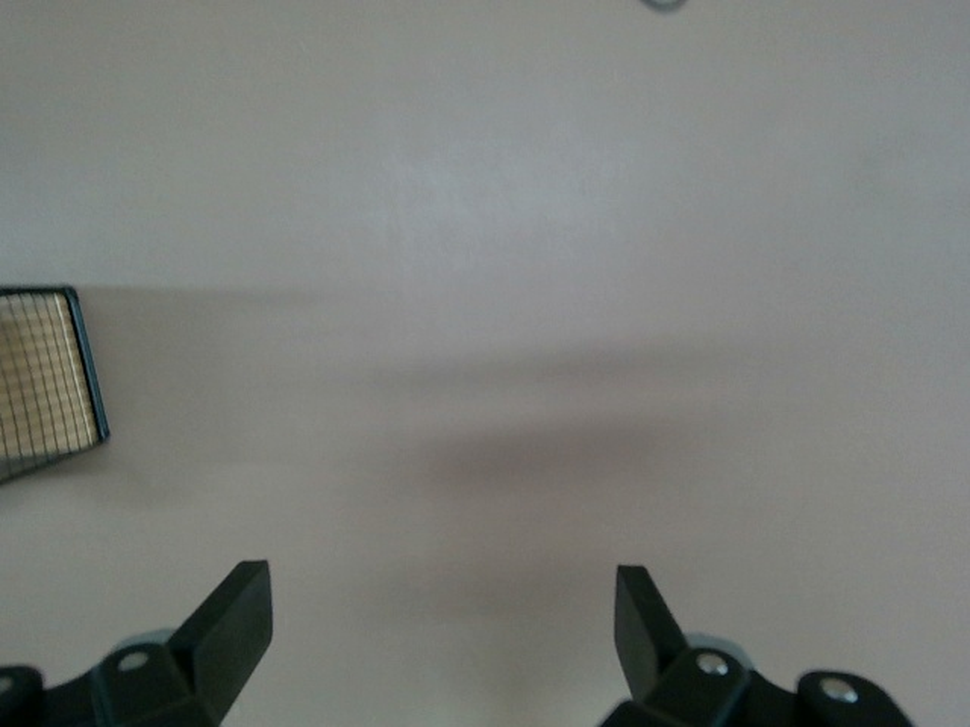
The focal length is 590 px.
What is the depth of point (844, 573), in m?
0.589
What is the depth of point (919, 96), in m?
0.512
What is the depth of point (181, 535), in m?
0.603
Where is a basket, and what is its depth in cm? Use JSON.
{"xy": [46, 380], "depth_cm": 55.0}
